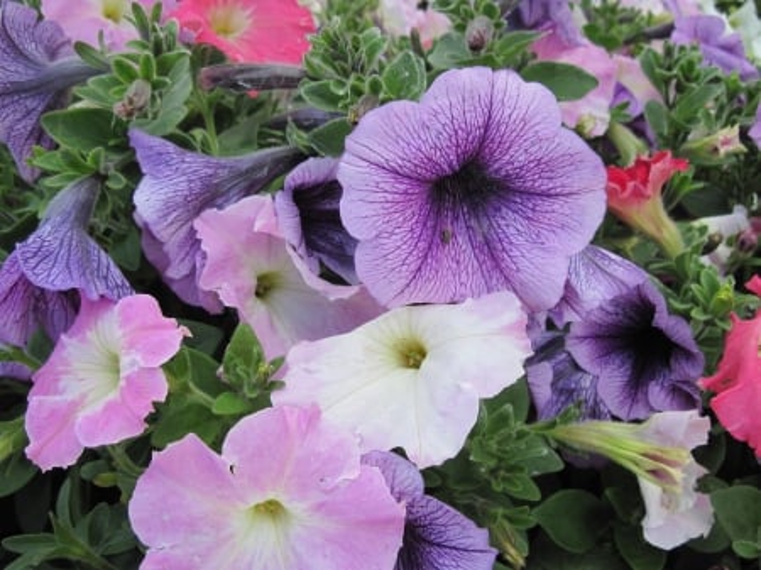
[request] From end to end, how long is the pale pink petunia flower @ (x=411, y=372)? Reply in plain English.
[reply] About 6.5 centimeters.
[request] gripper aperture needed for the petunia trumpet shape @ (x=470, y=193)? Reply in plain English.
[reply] My estimate is 7.0 centimeters.
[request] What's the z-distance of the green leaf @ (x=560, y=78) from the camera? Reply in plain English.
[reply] The depth is 51.1 centimeters.
